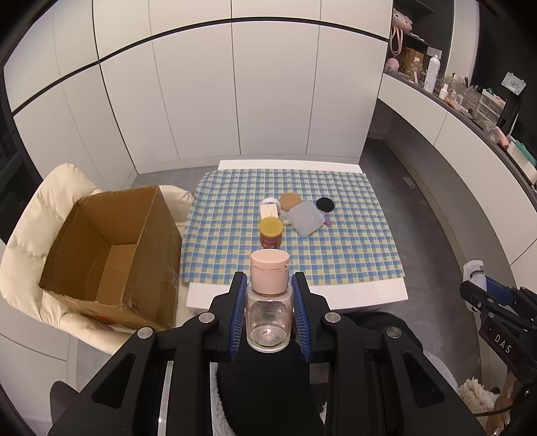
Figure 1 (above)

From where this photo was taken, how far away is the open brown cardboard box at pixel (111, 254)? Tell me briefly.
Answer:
Roughly 529 millimetres from the viewpoint.
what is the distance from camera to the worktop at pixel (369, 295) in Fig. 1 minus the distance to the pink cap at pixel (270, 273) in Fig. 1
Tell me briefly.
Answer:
About 332 millimetres further away.
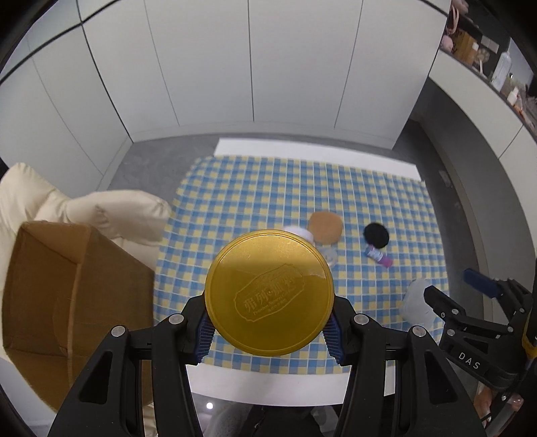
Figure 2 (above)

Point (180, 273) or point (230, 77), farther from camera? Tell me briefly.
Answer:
Point (230, 77).
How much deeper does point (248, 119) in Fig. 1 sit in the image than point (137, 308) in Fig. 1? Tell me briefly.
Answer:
Just about 911 millimetres.
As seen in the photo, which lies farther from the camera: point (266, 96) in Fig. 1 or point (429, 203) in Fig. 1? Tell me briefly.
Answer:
Looks like point (429, 203) in Fig. 1.
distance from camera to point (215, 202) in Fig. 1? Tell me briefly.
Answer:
About 612 millimetres from the camera.
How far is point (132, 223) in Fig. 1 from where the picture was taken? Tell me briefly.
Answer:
Somewhere near 485 millimetres.
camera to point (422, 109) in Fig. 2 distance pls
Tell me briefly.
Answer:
Somewhere near 1234 millimetres.
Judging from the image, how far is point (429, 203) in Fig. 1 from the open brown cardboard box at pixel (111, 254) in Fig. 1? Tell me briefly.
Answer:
Roughly 1970 millimetres in a straight line.
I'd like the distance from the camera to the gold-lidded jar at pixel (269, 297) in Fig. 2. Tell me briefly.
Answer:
Its depth is about 81 millimetres.
